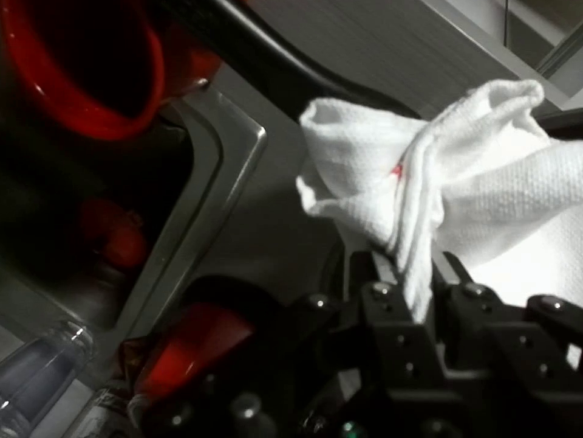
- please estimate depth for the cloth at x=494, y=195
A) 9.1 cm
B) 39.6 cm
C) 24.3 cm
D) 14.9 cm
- D) 14.9 cm
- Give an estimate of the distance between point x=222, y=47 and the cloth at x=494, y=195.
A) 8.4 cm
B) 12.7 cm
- B) 12.7 cm
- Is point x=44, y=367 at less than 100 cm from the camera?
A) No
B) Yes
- B) Yes
